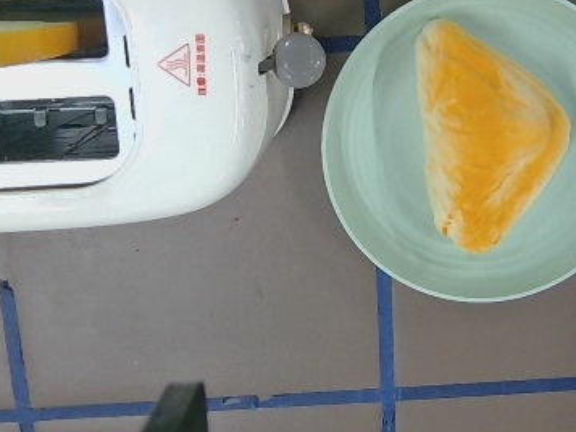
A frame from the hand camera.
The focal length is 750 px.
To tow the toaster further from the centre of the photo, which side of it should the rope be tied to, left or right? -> left
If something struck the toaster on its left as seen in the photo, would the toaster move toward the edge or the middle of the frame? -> the middle
